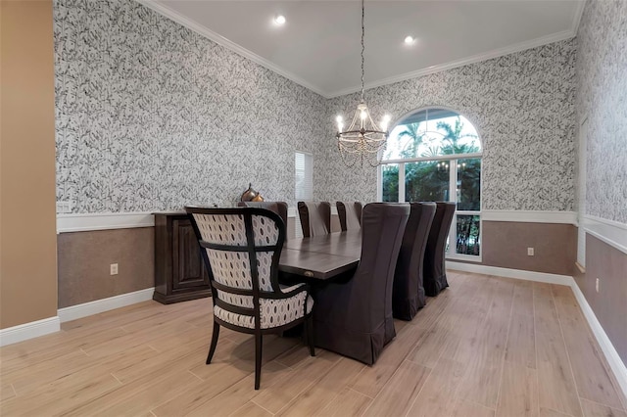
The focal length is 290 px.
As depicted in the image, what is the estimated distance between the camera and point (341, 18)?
350 cm

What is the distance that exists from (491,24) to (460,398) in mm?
4180

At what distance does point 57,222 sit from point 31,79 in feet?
3.81

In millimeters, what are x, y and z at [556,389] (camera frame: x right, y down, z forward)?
(1412, 1048, 1655)

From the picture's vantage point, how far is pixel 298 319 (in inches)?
71.6

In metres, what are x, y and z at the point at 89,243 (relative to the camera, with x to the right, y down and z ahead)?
(-2.14, 0.33, 2.73)

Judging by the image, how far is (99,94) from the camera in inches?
109

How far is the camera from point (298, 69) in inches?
191

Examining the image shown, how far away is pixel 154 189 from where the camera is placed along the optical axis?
3225 mm

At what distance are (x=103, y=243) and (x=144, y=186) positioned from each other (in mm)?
701

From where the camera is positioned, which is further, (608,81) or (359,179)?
(359,179)

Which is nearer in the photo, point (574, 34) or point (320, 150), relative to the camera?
point (574, 34)

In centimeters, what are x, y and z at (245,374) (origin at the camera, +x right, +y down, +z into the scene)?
(-43, 104, 178)

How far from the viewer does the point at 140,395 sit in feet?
5.20

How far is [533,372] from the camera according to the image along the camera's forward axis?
5.96 feet

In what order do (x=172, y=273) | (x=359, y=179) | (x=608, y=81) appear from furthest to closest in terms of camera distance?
(x=359, y=179) > (x=172, y=273) > (x=608, y=81)

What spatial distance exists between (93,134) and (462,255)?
5.11m

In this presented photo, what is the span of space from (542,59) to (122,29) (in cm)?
517

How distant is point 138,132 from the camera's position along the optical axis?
3074 millimetres

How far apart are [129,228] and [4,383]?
156 cm

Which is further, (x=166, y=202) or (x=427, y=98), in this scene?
(x=427, y=98)

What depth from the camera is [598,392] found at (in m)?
1.63

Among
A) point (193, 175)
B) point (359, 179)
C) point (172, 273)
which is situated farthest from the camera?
point (359, 179)
